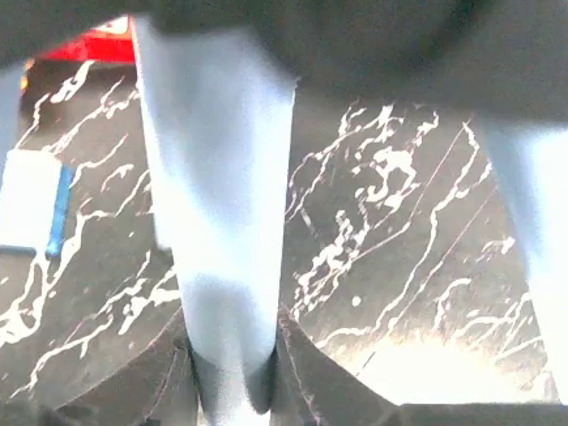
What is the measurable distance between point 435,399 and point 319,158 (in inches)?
6.99

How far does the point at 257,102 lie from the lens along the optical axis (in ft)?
0.253

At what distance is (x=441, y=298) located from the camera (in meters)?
0.342

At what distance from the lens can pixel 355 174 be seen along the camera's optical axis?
0.367m

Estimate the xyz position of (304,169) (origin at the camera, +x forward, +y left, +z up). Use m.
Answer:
(0.369, -0.014, 0.031)

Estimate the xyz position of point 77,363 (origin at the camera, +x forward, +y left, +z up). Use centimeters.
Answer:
(33.6, 14.2, -10.4)

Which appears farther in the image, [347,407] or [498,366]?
[498,366]

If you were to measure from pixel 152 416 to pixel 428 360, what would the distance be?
0.292 metres

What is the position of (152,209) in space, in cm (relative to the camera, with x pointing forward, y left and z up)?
(36.5, 9.5, 0.2)

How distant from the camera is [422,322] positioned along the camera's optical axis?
1.108 ft

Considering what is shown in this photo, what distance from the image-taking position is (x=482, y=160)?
1.203ft

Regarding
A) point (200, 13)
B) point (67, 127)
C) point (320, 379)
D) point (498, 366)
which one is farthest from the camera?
point (67, 127)

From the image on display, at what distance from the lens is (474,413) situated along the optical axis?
0.033 metres

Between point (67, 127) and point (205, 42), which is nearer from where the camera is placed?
point (205, 42)

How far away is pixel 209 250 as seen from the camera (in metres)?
0.094

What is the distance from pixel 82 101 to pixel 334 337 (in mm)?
258

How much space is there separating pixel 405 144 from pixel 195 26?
12.54 inches

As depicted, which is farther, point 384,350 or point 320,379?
point 384,350

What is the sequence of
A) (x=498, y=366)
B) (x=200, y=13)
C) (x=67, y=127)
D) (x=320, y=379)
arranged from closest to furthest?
(x=200, y=13)
(x=320, y=379)
(x=498, y=366)
(x=67, y=127)

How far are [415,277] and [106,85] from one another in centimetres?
26.9

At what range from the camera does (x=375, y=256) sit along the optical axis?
1.150 ft

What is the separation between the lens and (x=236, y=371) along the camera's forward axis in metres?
0.112

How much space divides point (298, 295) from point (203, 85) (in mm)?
282
